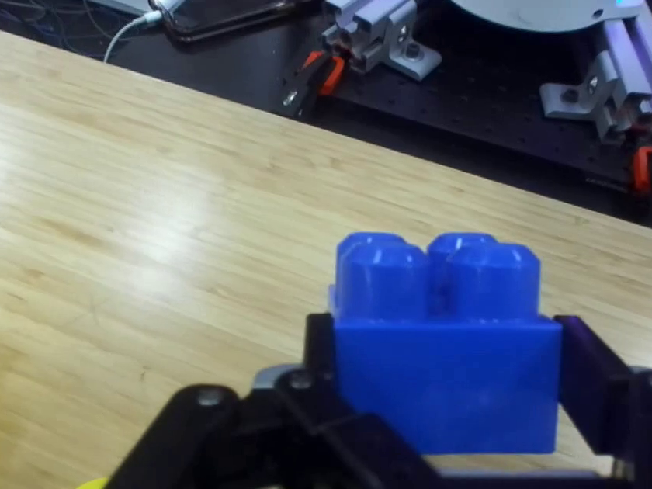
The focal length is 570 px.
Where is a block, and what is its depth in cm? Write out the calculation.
Position in the image: (447, 341)
Opposite edges: (335, 343), (560, 343)
Apparent size = 560 − 335 = 225 px
True size ≈ 6.1 cm
Distance from the camera = focal length × true size / apparent size = 570 × 6.1 / 225 = 15.5 cm
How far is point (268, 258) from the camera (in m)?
0.287
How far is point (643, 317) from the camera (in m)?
0.283
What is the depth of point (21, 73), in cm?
36.0
